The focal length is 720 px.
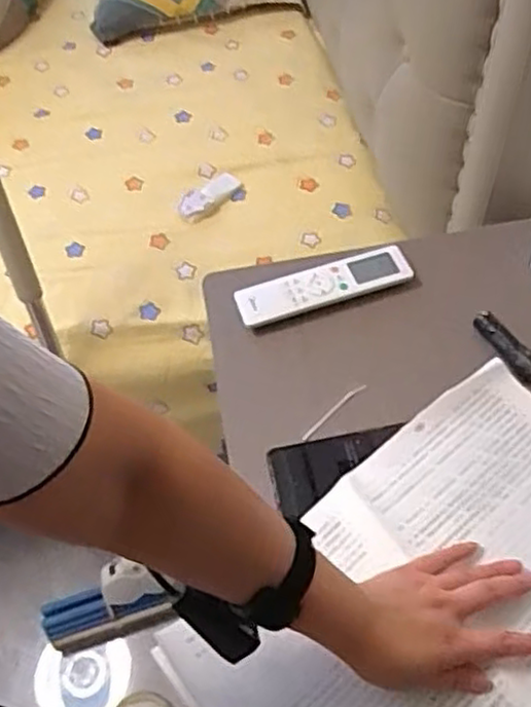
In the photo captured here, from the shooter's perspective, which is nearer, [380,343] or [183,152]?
[380,343]

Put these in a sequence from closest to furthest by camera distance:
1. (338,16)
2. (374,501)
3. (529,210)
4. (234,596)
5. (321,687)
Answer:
(234,596) < (321,687) < (374,501) < (529,210) < (338,16)

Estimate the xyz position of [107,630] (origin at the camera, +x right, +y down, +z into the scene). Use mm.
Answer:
(-286, 500, 1314)

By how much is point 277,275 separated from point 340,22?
2.020 ft

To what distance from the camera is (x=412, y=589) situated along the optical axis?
1.855 ft

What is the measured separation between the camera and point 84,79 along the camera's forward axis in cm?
132.7

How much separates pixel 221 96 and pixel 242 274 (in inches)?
24.15

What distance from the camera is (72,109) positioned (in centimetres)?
129.2

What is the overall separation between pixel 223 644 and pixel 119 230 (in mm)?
772

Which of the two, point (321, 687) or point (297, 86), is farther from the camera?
point (297, 86)

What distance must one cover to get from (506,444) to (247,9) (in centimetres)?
102.0

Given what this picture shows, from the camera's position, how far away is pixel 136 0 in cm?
136.2

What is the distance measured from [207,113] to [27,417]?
40.11 inches

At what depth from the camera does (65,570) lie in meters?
1.461

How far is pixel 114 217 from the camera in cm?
116.1

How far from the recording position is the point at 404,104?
95.2 cm

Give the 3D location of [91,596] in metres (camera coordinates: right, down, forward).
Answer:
(-0.312, 0.434, 1.300)

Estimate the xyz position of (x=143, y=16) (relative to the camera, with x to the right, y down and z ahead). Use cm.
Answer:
(-23.5, -65.1, 135.8)

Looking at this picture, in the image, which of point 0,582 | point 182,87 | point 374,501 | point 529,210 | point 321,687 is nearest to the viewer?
point 321,687

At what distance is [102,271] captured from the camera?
109.7 centimetres

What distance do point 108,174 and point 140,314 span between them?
1.011 ft

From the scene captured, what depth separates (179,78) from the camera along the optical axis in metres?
1.298

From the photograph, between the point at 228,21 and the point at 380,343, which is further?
the point at 228,21
